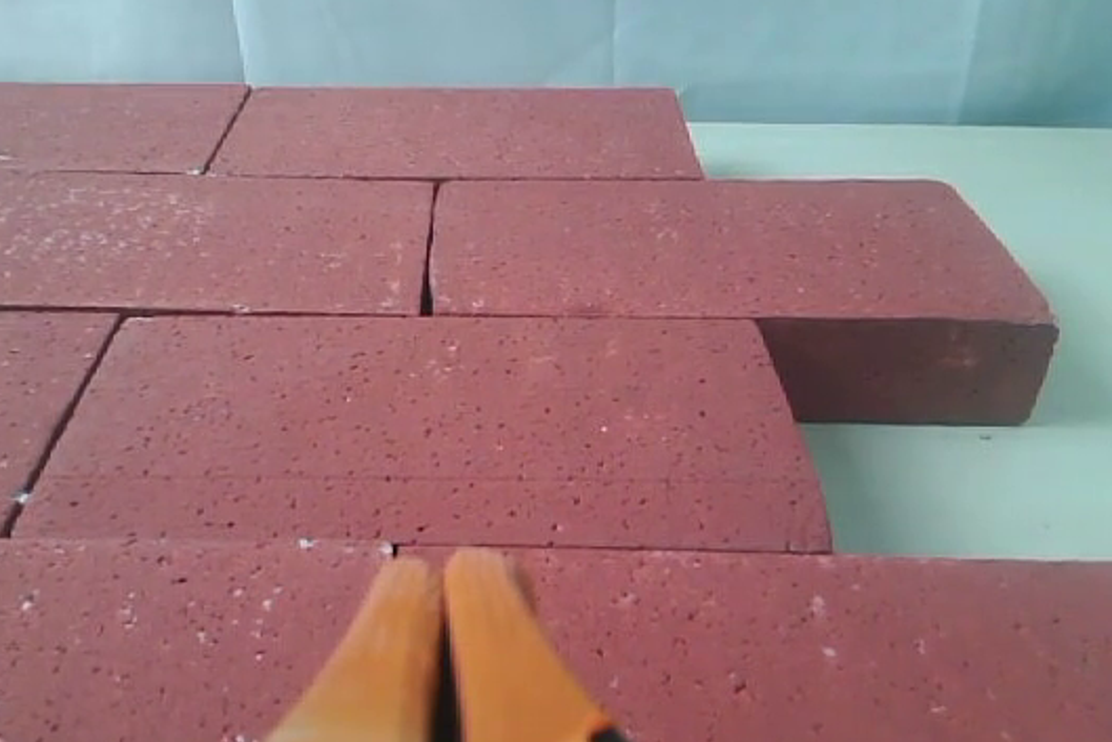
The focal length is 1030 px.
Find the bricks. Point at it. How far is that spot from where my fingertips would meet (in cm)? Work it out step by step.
Where the fingertips would meet: pixel (449, 635), depth ≈ 12.0 cm
Bricks: pixel (417, 425), depth ≈ 33.7 cm
Ahead = object depth - fingertip depth = 33.7 - 12.0 = 21.7 cm
Right of the fingertips ≈ -1.1 cm
Down from the fingertips ≈ -1.0 cm
Straight-line distance = √(ahead² + right² + down²) = √(21.7² + (-1.1)² + (-1.0)²) = 21.8 cm
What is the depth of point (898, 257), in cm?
41.9
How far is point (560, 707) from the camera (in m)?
0.08
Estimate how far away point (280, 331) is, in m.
0.38
